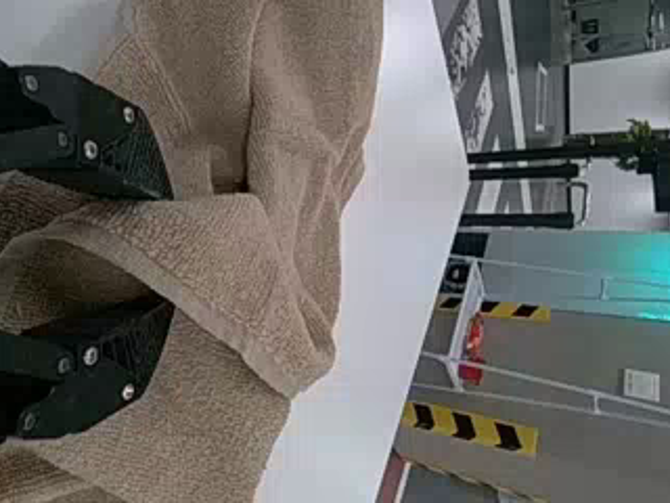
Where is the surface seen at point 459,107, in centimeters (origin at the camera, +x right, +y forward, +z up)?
(94.8, 345.9, 109.4)

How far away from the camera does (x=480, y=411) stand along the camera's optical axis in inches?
81.44

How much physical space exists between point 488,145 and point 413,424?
9.749 feet

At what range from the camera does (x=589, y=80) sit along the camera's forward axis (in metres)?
9.232

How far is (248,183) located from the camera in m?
0.274

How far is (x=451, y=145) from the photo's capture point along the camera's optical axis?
668 mm

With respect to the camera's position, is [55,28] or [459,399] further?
[459,399]

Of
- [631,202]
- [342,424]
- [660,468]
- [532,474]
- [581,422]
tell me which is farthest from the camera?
[631,202]

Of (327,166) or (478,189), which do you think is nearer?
(327,166)

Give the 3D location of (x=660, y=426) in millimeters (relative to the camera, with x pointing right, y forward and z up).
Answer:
(1273, 1774, -684)

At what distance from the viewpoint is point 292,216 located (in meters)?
0.293

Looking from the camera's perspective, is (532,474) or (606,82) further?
(606,82)

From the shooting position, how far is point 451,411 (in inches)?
82.95

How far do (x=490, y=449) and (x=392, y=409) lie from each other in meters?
1.803

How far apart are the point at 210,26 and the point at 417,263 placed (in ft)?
1.293

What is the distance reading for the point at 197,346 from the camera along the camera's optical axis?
0.228 m

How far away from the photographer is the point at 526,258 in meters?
2.553

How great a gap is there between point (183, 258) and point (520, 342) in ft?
7.537

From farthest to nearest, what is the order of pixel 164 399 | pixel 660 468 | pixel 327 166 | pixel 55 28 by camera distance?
pixel 660 468 → pixel 327 166 → pixel 164 399 → pixel 55 28

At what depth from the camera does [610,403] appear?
6.184 ft

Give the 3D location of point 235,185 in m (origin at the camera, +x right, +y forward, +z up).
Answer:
(-0.060, 0.275, 0.040)

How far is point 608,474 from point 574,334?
60.9 centimetres

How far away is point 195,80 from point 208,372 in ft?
0.510
